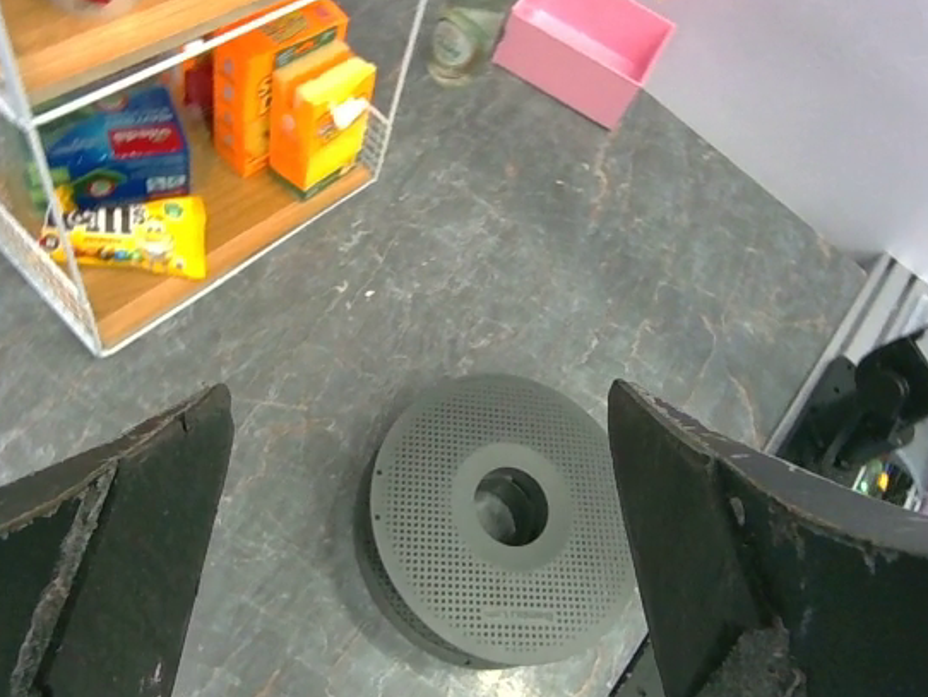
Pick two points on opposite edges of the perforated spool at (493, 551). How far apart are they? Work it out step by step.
Real size ≈ 19.0 cm
Endpoints: (460, 380), (515, 662)
Size in pixels = √((515 − 460)² + (662 − 380)²) = 287 px
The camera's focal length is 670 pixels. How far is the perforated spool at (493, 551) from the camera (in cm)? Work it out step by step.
Distance from the camera = focal length × real size / size in pixels = 670 × 19.0 / 287 = 44.4 cm
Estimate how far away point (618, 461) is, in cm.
14.0
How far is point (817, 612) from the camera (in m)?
0.070
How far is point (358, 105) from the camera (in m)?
0.544
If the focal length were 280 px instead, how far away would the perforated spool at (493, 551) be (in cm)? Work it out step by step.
Distance from the camera = focal length × real size / size in pixels = 280 × 19.0 / 287 = 18.5 cm
